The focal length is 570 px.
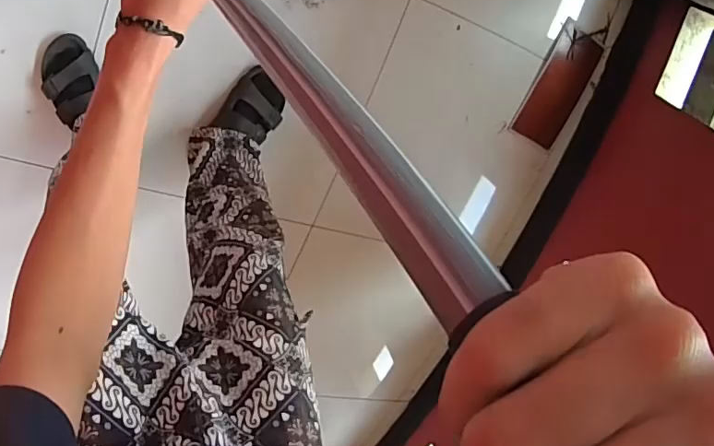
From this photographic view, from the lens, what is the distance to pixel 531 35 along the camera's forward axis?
133.9 centimetres

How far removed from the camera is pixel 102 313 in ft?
1.191

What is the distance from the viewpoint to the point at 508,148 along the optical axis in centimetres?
148.4

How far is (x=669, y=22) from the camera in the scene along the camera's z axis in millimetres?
1271

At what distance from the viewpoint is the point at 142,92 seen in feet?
1.221

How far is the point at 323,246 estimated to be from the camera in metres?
1.421

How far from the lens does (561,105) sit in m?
1.476

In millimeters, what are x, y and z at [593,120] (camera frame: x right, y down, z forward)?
(681, -273, 1486)

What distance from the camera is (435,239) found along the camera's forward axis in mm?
155

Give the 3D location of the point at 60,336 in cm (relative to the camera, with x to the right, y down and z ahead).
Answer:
(-19.1, 7.7, 32.8)

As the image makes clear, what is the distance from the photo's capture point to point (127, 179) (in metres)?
0.378
